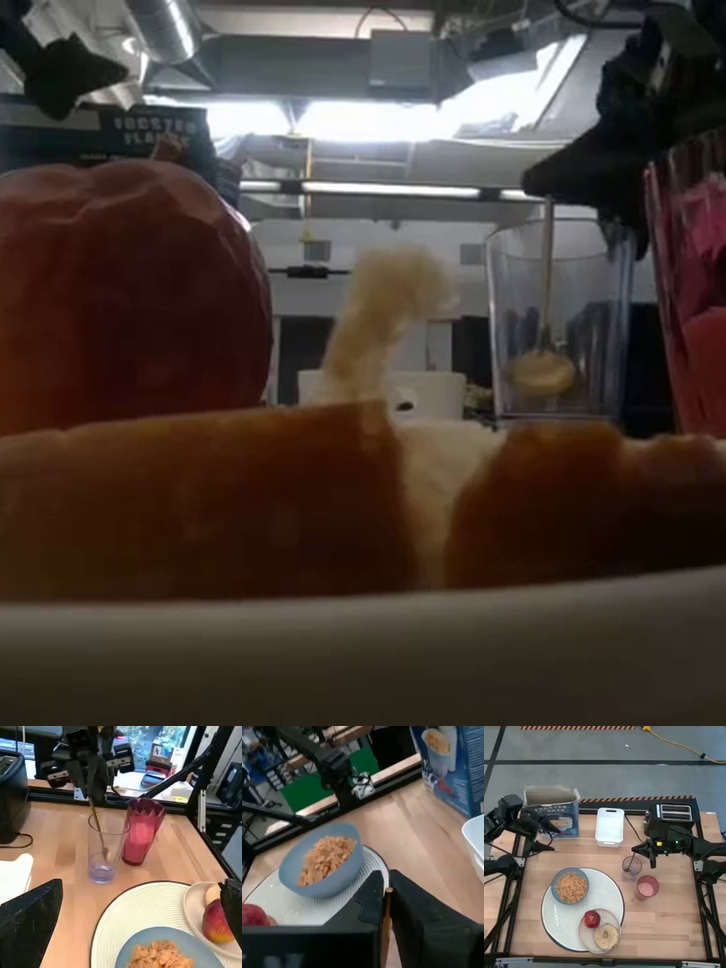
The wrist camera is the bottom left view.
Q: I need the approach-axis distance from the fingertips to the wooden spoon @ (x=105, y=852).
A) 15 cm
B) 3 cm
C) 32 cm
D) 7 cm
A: C
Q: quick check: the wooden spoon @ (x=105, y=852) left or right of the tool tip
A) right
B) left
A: B
